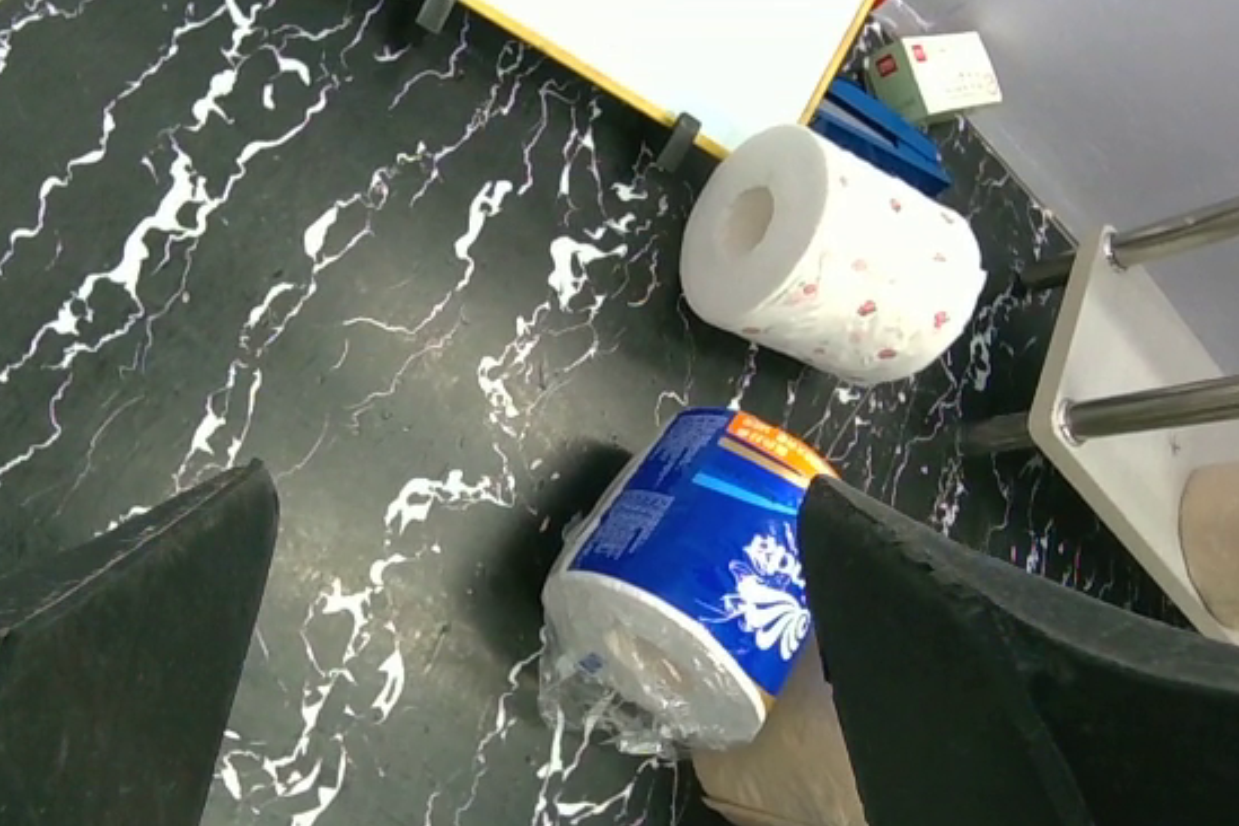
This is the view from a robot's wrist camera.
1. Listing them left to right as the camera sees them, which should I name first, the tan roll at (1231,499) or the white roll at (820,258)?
the white roll
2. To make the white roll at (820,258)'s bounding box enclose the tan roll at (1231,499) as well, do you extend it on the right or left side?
right
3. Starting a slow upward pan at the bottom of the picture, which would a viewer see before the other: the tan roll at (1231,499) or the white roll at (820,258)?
the tan roll
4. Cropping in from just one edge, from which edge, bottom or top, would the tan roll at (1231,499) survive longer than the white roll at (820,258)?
top
